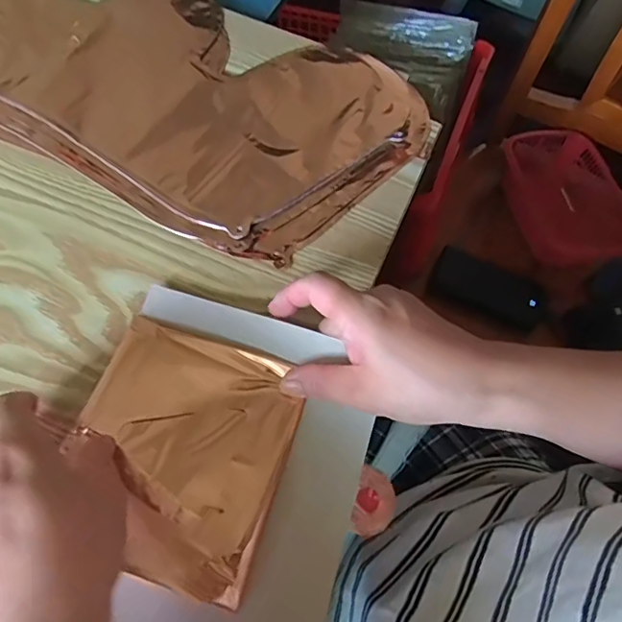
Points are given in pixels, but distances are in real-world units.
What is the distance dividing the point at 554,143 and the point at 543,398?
70.8 centimetres

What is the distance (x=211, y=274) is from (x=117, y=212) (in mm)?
86

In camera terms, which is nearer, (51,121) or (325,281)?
(325,281)

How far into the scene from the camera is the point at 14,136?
1.346ft

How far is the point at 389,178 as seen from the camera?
0.42 m

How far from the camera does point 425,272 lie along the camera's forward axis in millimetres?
768

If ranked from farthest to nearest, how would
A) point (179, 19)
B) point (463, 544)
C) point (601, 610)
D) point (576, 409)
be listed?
point (179, 19)
point (463, 544)
point (576, 409)
point (601, 610)

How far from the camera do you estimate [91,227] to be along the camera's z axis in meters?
0.38

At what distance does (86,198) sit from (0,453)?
0.22 meters

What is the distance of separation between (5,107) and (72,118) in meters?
0.06

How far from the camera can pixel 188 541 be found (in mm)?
286

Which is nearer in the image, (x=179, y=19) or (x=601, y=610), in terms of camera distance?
(x=601, y=610)

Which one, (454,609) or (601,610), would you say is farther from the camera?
(454,609)

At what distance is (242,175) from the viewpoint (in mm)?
400

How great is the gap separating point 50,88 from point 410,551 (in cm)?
43.9

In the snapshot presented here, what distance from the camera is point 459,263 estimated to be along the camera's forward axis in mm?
764

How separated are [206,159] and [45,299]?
0.498 feet

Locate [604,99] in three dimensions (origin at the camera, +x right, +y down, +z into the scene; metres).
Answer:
(0.453, -0.327, 0.832)

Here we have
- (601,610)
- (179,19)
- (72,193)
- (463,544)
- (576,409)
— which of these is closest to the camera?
(601,610)

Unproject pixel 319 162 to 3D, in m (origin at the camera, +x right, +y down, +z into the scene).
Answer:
(0.006, -0.114, 0.415)

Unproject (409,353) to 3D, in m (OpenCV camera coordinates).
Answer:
(0.052, 0.023, 0.285)

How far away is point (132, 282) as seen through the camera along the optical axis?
367mm

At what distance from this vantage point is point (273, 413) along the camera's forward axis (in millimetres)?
324
